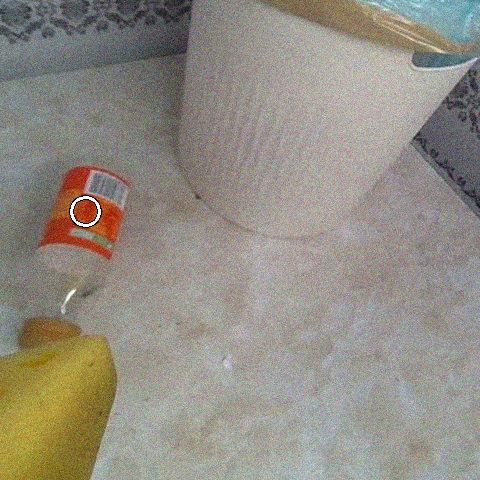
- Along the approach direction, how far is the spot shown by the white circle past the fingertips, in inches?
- The forward offset of the spot shown by the white circle from the gripper's fingertips along the gripper's axis is 10.7 inches.
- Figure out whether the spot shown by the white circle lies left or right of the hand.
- In the photo, the spot shown by the white circle is found to the left of the gripper.
